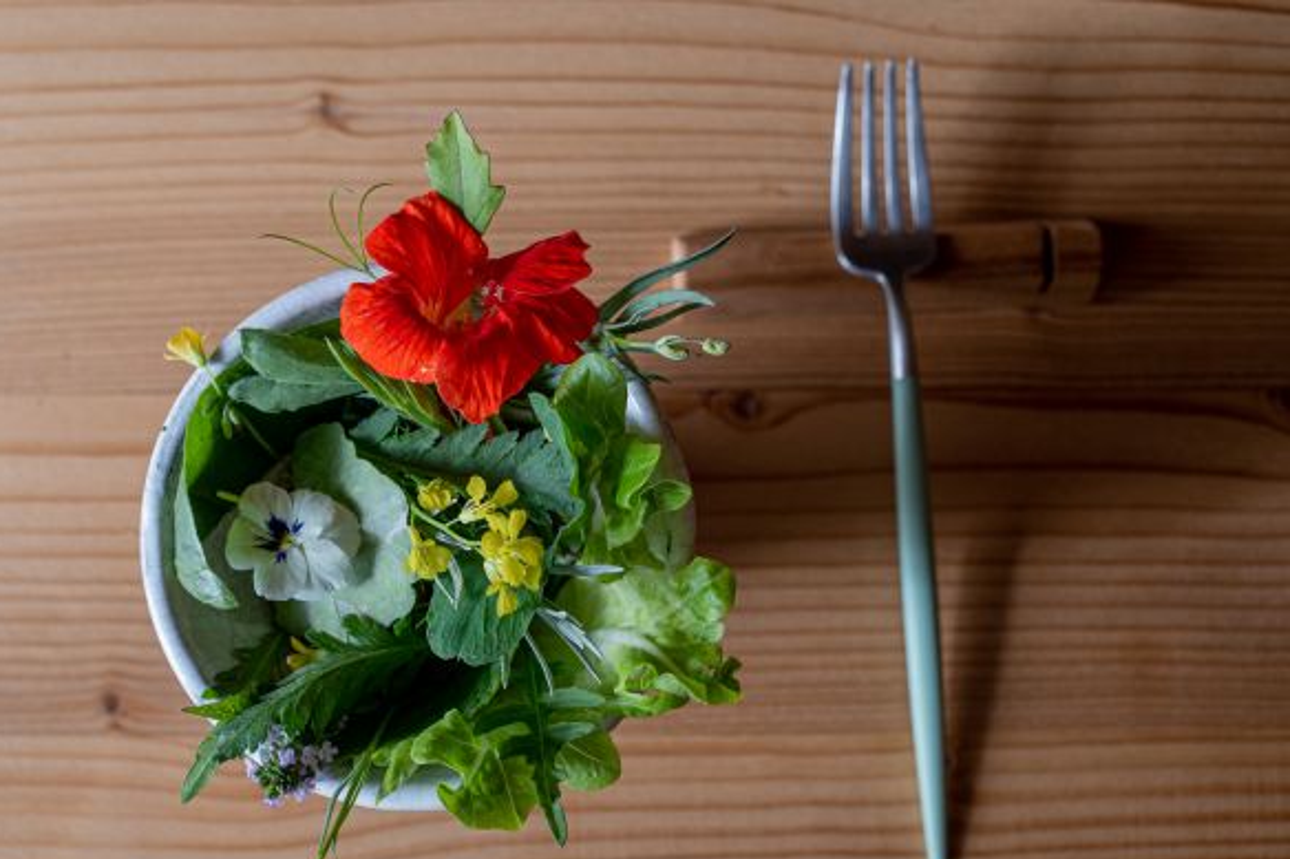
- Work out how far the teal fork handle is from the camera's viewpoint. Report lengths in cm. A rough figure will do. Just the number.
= 59
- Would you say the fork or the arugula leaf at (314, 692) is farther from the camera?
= fork
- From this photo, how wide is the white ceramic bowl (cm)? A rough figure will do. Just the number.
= 13
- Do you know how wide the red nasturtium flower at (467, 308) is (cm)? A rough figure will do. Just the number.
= 5
